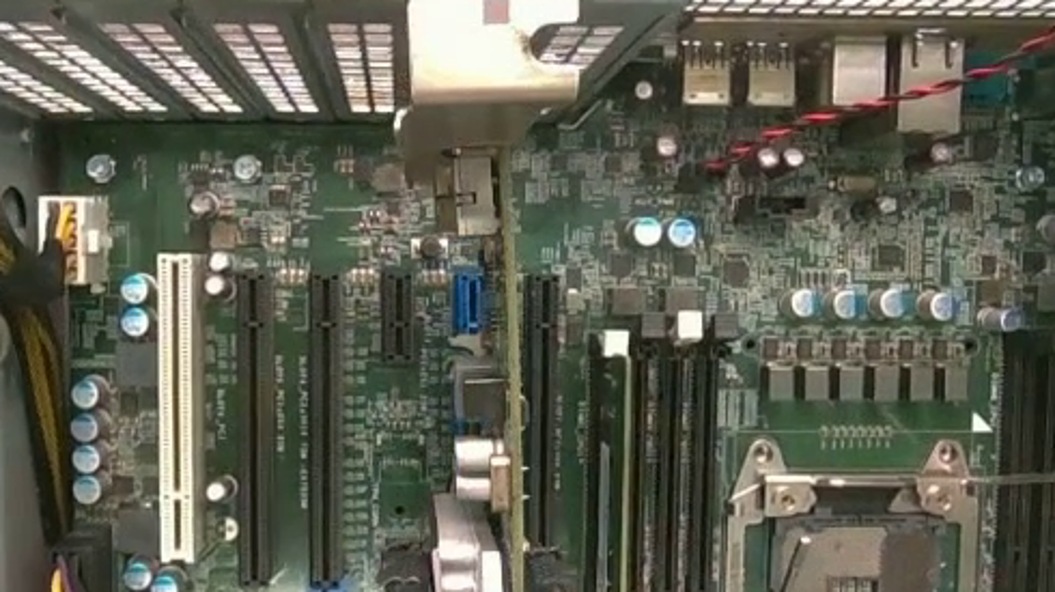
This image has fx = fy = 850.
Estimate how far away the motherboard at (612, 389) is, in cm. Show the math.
True size ≈ 27.0 cm
Opposite edges: (74, 387), (1000, 392)
Size in pixels = √((1000 − 74)² + (392 − 387)²) = 926 px
Depth = focal length × true size / size in pixels = 850 × 27.0 / 926 = 24.8 cm
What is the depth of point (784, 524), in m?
0.25
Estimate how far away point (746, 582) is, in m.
0.25
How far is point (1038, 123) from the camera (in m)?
0.25
